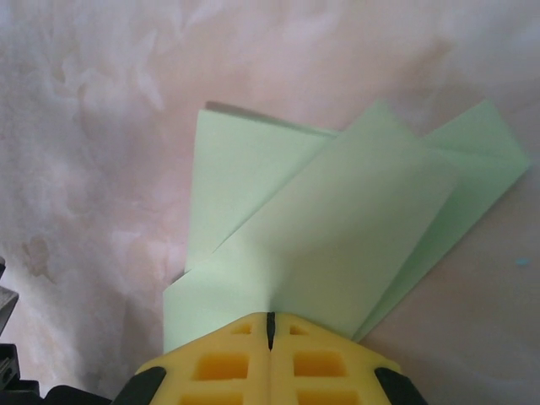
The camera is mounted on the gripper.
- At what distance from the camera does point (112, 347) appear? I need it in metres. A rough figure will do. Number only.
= 0.16
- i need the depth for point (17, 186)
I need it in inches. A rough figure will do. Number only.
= 8
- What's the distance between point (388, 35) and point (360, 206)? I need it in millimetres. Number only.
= 37
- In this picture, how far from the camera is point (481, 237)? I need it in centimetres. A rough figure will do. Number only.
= 6
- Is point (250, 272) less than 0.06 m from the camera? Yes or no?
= no
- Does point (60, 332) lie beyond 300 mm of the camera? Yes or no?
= no
